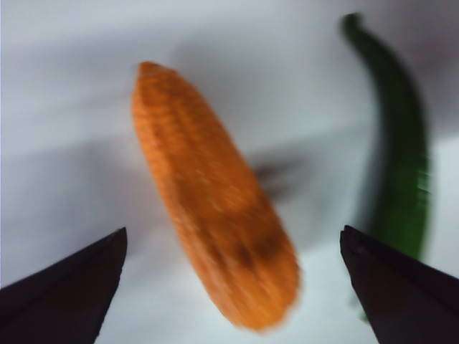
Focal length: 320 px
The cucumber seen at <398, 158> is at a depth of 190 millimeters.
Right now, the corn seen at <216, 208> is 15 millimeters from the gripper tips.
To reach the cucumber seen at <398, 158>, the hand has to go right.
